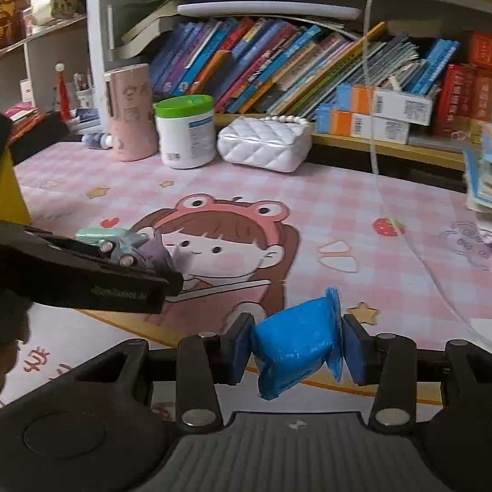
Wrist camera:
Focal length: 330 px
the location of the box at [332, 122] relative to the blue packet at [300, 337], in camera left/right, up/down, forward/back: 5.8 cm to the right, 22.5 cm up and 37.2 cm forward
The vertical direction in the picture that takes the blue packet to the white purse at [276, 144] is up.
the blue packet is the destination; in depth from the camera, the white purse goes closer
